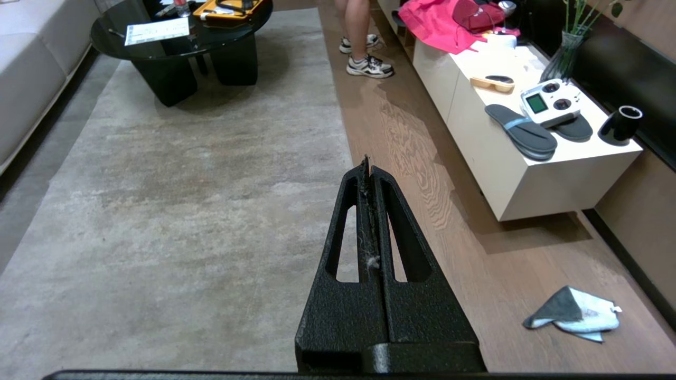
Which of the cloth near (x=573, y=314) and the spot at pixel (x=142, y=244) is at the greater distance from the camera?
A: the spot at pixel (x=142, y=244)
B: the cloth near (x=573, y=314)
A
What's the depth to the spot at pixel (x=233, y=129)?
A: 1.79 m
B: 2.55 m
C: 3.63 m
A
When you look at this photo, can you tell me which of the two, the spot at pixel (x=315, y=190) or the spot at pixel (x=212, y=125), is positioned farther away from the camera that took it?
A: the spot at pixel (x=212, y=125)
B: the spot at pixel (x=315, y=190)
A
